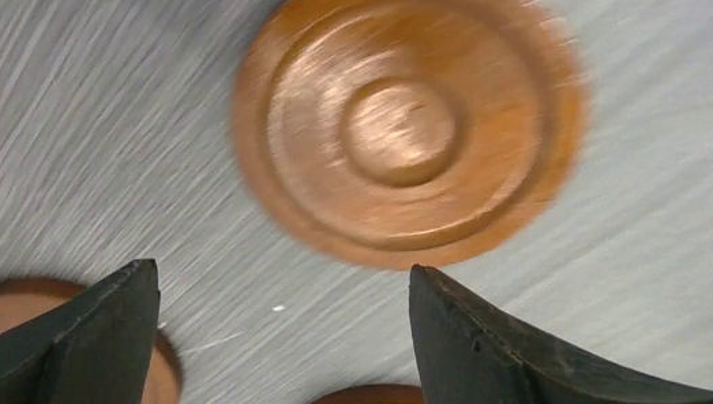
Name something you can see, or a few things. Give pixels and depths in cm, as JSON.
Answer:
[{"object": "bare worktop", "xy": [55, 34], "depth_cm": 18.0}]

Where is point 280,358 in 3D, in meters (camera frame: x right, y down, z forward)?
(-0.035, 0.071, 0.268)

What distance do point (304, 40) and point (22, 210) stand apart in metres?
0.137

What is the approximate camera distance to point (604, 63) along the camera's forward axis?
0.183m

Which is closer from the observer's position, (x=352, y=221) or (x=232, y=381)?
(x=352, y=221)

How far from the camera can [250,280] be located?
24.0 cm

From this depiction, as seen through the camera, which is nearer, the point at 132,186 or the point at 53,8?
the point at 53,8

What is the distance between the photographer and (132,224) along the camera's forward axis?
22.5cm

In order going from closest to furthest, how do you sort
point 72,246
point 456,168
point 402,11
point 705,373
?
point 402,11 → point 456,168 → point 72,246 → point 705,373

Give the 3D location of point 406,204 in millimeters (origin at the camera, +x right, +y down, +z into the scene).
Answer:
(17, 1, 205)

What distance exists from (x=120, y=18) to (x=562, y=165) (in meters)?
0.147

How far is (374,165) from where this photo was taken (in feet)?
0.656

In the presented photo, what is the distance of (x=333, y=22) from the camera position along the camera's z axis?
0.172 meters

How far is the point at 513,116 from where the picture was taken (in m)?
0.187

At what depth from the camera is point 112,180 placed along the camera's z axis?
0.213 m

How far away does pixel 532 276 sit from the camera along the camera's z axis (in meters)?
0.234

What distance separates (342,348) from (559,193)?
0.114 metres

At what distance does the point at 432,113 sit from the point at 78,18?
11.6 cm
